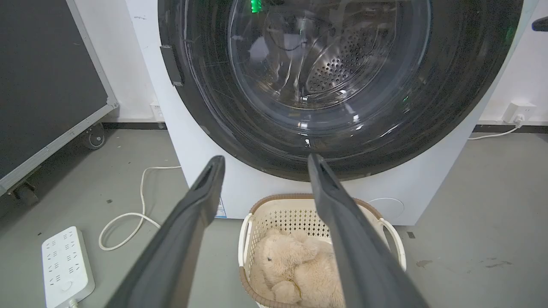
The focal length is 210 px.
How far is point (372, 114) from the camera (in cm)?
38.8
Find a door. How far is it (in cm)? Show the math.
Pixel: (449, 107)
Opposite edges: (177, 90), (487, 90)
Size in pixels = 487 - 177 = 310 px
Physical size ~ 47.6 cm
Depth = focal length * physical size / size in pixels = 210 * 47.6 / 310 = 32.2 cm
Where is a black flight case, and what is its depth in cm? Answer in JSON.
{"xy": [43, 63], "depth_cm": 69.7}
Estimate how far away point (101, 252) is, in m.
0.576
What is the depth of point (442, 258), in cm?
51.9
